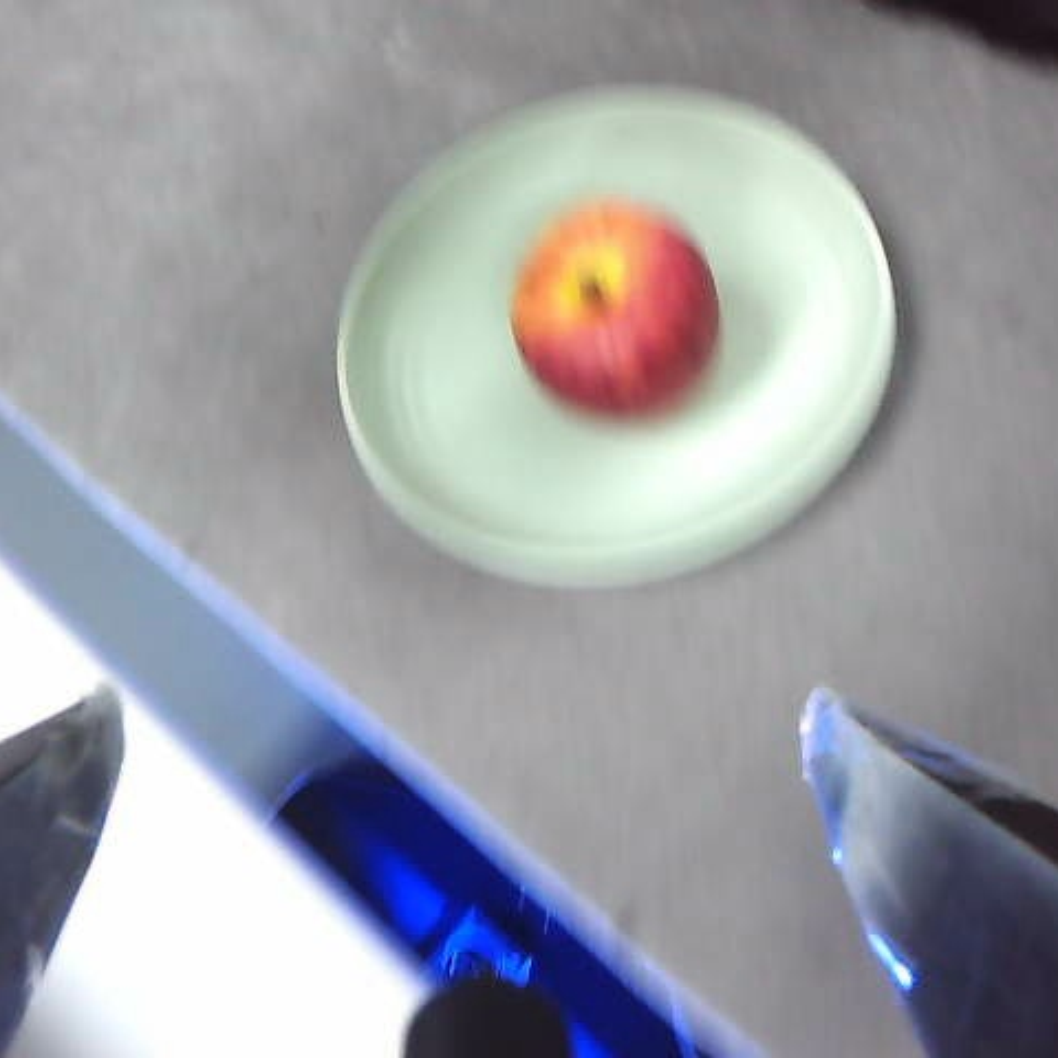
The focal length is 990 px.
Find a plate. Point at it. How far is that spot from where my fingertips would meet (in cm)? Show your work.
Where the fingertips would meet: at (470, 717), depth ~ 13.4 cm
Plate: at (455, 441), depth ~ 38.7 cm
Ahead = object depth - fingertip depth = 38.7 - 13.4 = 25.3 cm
Right of the fingertips ~ -0.6 cm
Down from the fingertips ~ -5.9 cm
Straight-line distance = sqrt(ahead**2 + right**2 + down**2) = sqrt(25.3**2 + (-0.6)**2 + (-5.9)**2) = 26.0 cm
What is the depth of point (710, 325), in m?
0.332
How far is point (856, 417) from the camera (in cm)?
34.7
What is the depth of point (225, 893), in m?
0.344
